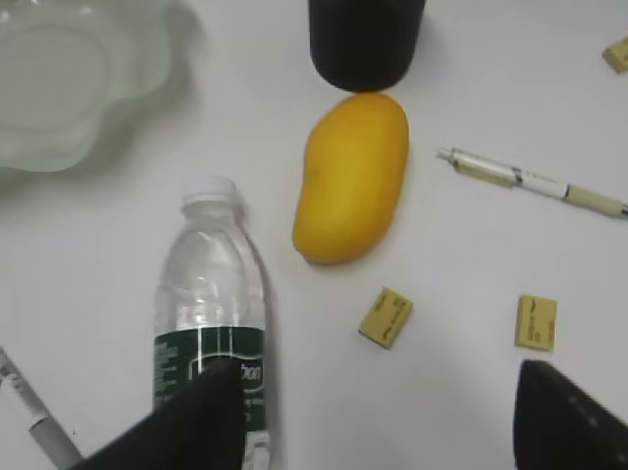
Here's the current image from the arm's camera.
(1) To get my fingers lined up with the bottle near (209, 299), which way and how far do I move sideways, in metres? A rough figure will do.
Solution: left: 0.08 m
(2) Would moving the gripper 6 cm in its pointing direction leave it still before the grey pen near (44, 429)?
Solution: yes
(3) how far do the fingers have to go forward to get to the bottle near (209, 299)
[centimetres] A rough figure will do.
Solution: ~16 cm
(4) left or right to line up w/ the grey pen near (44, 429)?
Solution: left
